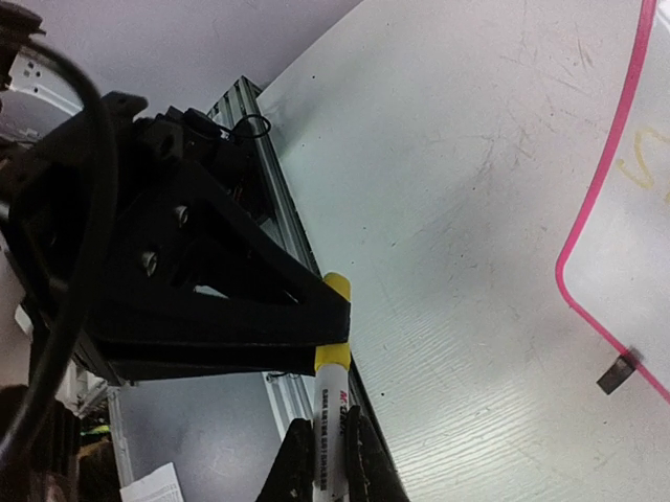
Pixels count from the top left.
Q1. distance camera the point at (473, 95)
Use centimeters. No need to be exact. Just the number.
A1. 31

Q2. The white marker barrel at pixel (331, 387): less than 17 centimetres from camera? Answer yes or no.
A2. yes

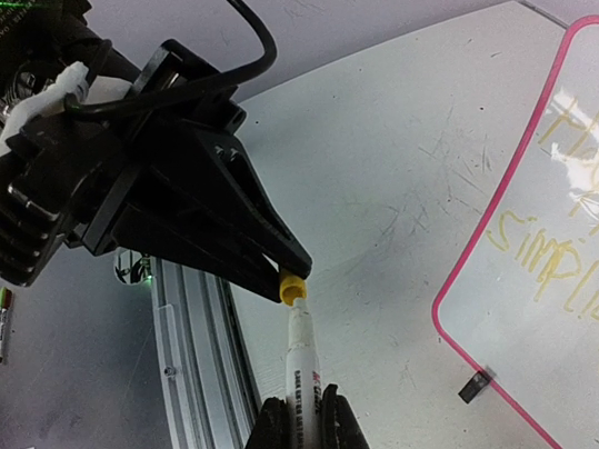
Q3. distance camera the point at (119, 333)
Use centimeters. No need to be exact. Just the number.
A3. 44

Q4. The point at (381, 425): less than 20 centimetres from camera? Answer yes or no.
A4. no

